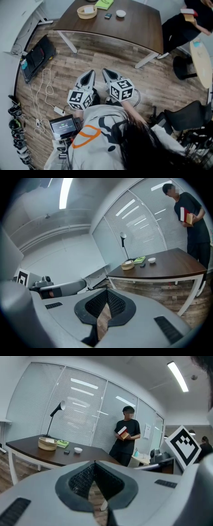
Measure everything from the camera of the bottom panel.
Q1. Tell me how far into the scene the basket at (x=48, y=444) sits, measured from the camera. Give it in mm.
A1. Somewhere near 503 mm.

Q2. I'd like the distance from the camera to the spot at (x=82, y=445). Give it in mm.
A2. 1210 mm from the camera.

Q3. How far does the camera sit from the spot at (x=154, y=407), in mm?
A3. About 2211 mm from the camera.

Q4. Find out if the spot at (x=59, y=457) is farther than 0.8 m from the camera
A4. No

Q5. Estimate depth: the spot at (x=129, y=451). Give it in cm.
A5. It's about 127.9 cm away.

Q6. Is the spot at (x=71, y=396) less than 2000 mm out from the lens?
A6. Yes

